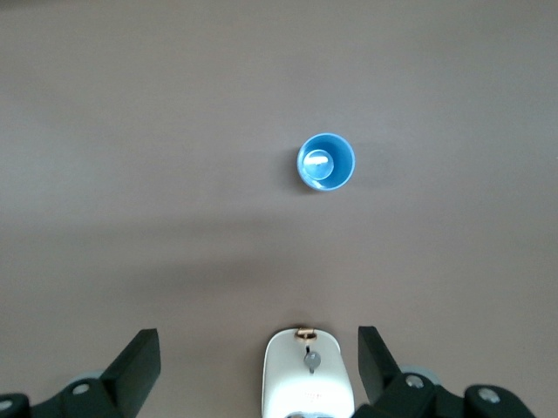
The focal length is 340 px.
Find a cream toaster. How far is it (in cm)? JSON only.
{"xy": [309, 377], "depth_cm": 47.6}
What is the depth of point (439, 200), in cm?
59.4
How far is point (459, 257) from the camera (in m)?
0.604
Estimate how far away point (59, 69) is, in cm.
57.3
